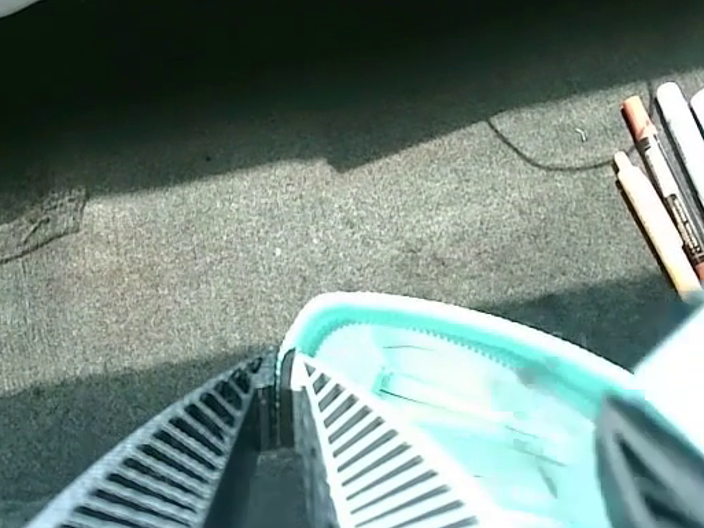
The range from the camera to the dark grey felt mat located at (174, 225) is 26.7 centimeters.
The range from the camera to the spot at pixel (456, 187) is 27.1 centimeters.
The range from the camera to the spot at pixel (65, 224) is 26.5 centimeters.
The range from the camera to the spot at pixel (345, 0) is 26.9 centimeters.
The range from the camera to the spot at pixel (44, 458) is 26.6 centimeters.
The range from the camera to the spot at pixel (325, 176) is 26.9 centimeters.
